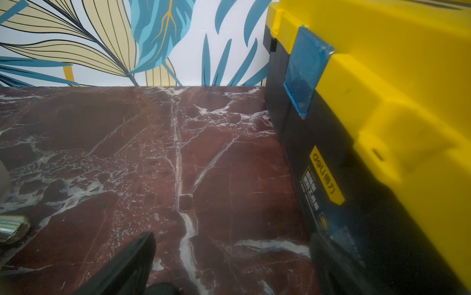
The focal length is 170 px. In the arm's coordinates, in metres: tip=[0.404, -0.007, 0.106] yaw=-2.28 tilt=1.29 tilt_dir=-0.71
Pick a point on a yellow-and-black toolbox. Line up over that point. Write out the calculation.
Yellow-and-black toolbox: at (368, 92)
Spot straight below the gripper: (229, 278)
Error right in the image ≈ 0.069 m
Error up in the image ≈ 0.046 m
Image right, in the arm's axes = (cos(yaw), sin(yaw)) = (cos(-2.28), sin(-2.28)) = (-0.651, -0.759)
Image up, in the arm's axes = (-sin(yaw), cos(yaw)) = (0.759, -0.651)
Move = error right × image right + error up × image up = 0.069 × (-0.651, -0.759) + 0.046 × (0.759, -0.651) = (-0.010, -0.082) m
New position = tip + move = (0.404, -0.007) + (-0.010, -0.082) = (0.394, -0.089) m
Length of the move = √((-0.010)² + (-0.082)²) = 0.083 m
Lined up already (within 0.02 m)? 0.083 ≥ 0.02, so no
